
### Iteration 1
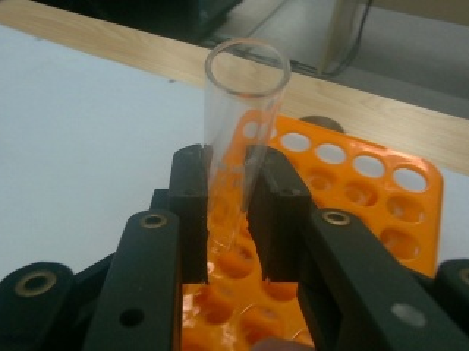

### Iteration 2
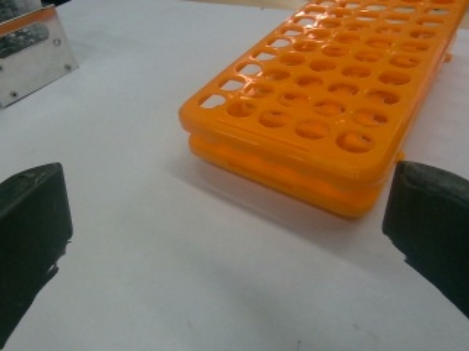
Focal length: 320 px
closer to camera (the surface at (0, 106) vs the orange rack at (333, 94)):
the orange rack at (333, 94)
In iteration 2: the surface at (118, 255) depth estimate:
18.5cm
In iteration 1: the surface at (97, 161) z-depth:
25.3cm
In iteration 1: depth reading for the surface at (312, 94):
35.1cm
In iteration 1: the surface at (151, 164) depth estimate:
25.3cm
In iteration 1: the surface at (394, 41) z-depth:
172.4cm
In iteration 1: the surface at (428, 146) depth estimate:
30.7cm
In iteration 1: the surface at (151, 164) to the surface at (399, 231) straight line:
17.6cm
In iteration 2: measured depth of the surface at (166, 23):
44.8cm
